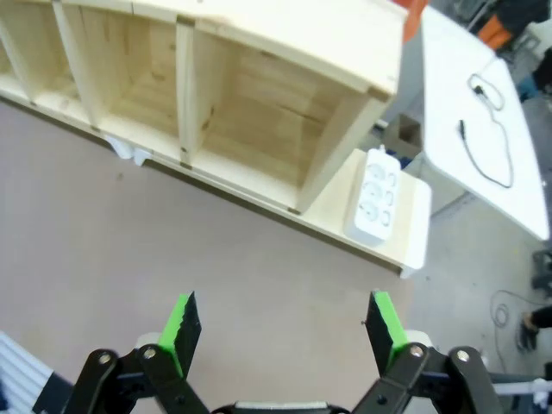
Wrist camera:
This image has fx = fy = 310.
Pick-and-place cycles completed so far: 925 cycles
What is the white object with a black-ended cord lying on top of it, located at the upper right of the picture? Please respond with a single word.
Table

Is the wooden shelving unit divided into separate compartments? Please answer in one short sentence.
Yes, the wooden shelving unit is divided into separate compartments.

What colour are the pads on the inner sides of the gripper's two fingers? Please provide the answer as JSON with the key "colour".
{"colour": "green"}

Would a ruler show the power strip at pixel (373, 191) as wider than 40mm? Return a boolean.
true

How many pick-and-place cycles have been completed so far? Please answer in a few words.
925 cycles

